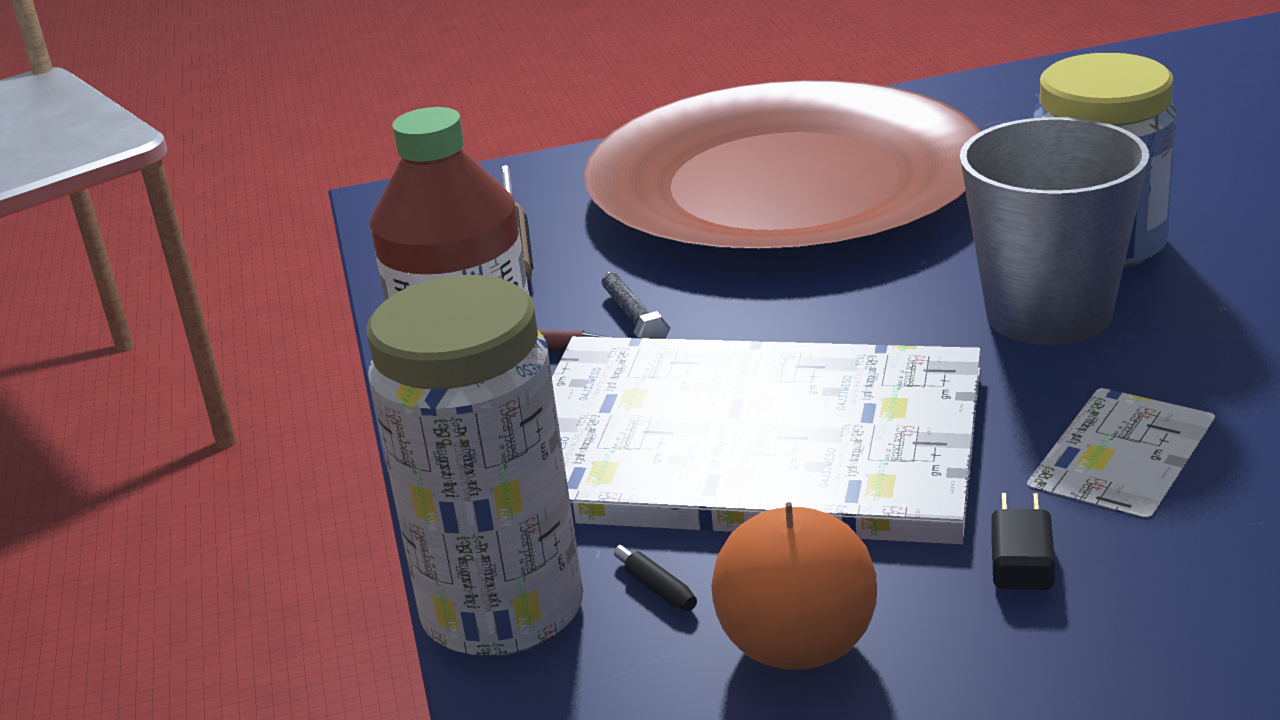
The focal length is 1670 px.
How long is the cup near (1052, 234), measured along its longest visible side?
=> 11.4 cm.
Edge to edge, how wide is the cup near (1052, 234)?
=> 7.3 cm.
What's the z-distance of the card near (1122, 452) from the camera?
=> 72.4 cm.
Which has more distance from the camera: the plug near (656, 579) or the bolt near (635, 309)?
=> The bolt.
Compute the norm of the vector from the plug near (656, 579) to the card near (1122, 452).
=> 21.5 cm.
